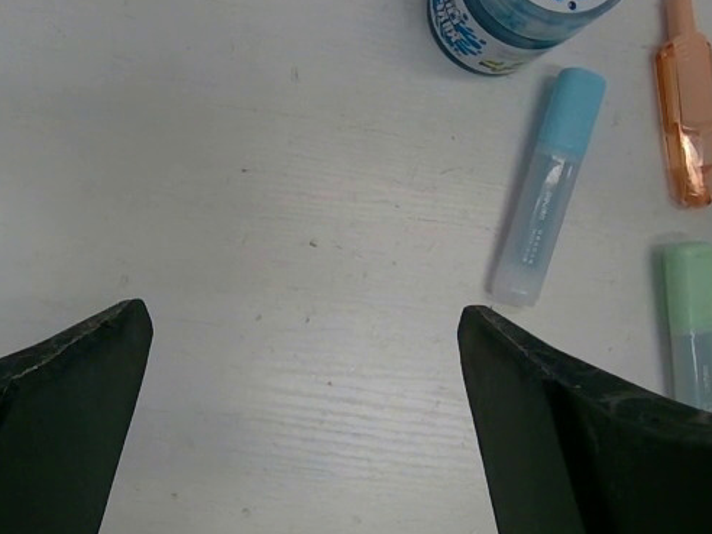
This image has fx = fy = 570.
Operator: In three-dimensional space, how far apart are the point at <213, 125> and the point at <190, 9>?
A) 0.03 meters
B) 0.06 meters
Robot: B
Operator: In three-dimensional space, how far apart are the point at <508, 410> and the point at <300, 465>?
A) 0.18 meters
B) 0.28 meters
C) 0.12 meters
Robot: A
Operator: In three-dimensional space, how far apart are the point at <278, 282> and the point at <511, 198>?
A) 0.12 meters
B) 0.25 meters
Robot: A
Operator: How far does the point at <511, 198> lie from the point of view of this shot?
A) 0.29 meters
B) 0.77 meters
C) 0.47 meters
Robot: A
